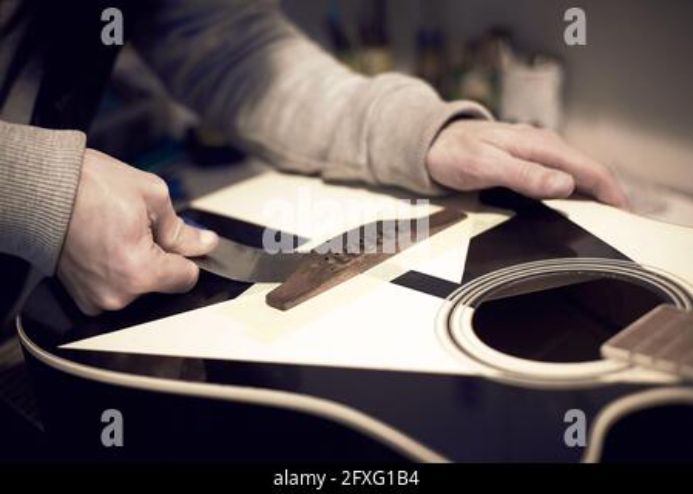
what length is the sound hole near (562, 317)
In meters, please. 0.106 m end to end.
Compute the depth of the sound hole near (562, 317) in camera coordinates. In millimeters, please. That's 602 mm.
